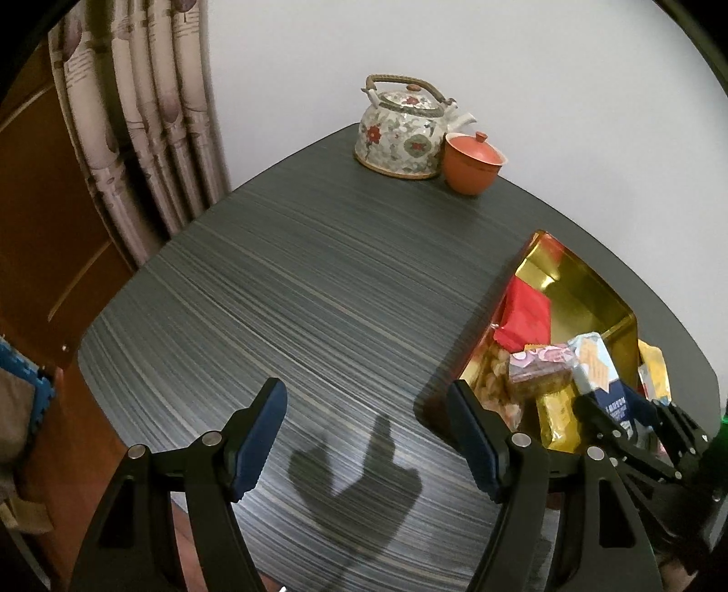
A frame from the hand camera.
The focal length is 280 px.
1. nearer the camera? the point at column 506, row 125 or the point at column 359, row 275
point at column 359, row 275
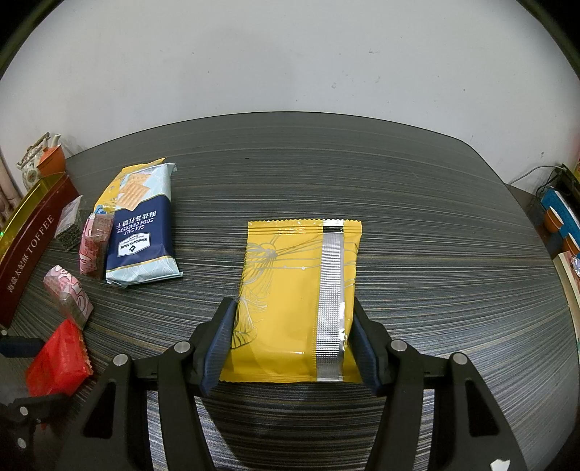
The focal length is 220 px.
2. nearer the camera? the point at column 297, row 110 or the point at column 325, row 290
point at column 325, row 290
